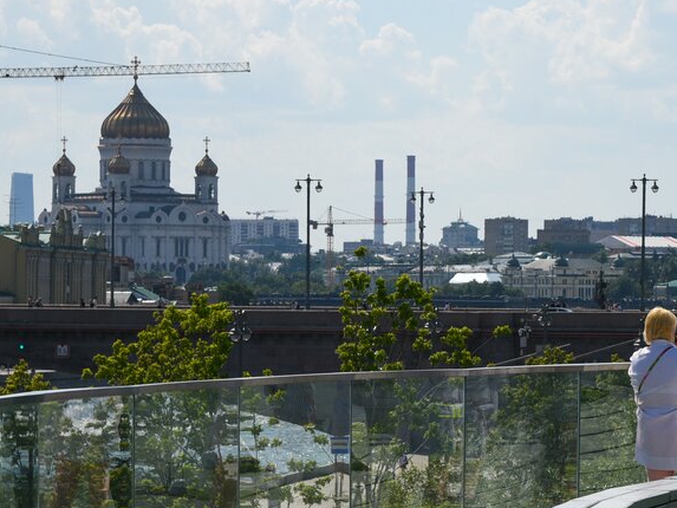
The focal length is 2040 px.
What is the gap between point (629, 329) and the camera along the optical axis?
77554 millimetres

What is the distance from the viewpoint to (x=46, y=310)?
77.2 m

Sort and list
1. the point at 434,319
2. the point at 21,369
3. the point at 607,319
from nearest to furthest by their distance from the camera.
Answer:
the point at 434,319, the point at 21,369, the point at 607,319

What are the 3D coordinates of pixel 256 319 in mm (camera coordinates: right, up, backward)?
(-3044, -2455, -76633)

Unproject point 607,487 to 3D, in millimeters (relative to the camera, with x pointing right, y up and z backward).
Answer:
(1751, -1519, -13191)

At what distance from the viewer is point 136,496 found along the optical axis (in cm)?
1050

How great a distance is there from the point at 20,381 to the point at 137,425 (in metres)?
45.8

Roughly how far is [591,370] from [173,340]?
38.7 metres

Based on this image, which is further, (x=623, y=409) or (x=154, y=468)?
(x=623, y=409)

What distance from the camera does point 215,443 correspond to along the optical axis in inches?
433

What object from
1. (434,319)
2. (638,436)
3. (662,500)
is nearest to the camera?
(662,500)

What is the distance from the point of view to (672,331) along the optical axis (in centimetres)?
1114

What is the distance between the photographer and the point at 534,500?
12877 mm

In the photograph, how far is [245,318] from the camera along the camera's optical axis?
73.5 metres

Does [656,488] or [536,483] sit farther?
[536,483]

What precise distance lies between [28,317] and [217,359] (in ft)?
102

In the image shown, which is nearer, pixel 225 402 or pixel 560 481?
pixel 225 402

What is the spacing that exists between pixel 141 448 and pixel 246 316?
66.1 meters

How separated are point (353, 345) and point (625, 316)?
116 ft

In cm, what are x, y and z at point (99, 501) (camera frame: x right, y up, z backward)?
(-119, -124, -1026)

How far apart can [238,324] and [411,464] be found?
5570 cm

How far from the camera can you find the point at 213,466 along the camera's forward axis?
11.0 meters

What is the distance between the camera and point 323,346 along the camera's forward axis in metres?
75.6
